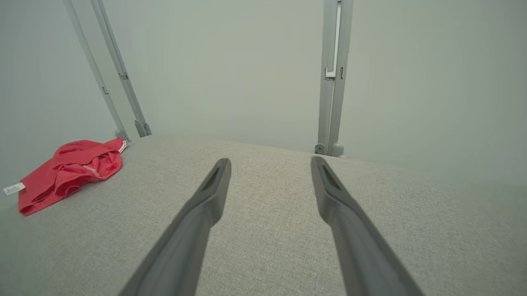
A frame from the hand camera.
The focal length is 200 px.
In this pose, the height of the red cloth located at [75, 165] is 4 cm.
